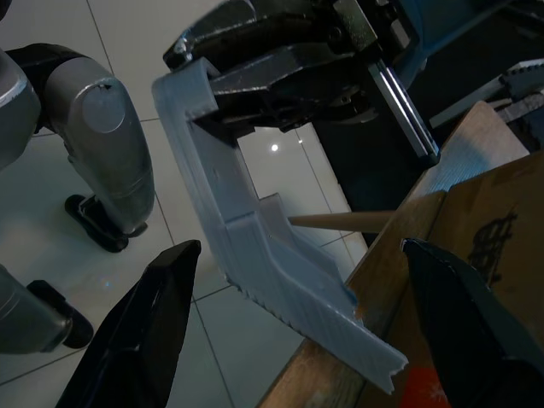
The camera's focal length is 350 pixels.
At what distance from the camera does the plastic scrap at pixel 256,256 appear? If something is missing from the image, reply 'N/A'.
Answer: 0.103 meters
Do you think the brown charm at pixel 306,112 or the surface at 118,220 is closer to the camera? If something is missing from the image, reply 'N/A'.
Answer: N/A
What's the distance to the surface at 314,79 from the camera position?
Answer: 0.113 meters
